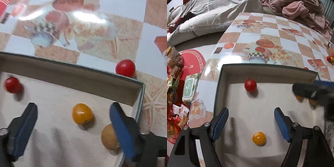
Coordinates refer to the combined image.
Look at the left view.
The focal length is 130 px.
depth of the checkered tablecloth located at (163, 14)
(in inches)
5.5 in.
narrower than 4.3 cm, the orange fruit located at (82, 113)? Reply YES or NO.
YES.
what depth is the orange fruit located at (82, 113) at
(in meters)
0.127 m.
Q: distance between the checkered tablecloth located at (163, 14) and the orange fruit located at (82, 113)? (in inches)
6.5 in.
